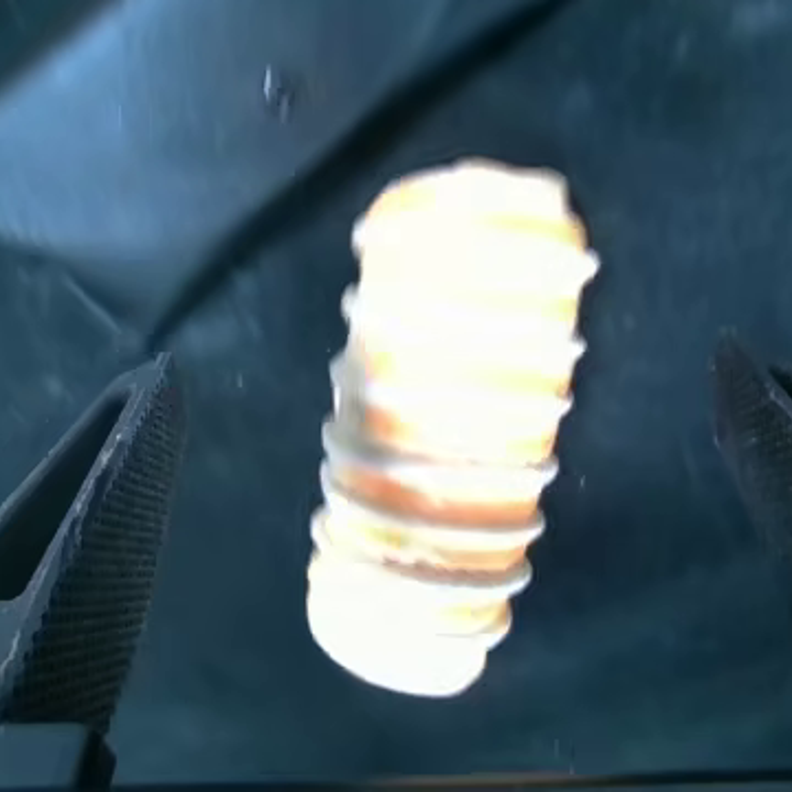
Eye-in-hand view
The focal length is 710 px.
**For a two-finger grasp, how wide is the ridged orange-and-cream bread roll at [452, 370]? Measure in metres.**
Somewhere near 0.056 m.

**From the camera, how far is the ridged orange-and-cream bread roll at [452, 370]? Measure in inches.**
About 6.6 in from the camera.

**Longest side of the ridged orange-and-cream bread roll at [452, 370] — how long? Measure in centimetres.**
Maybe 13.8 cm.

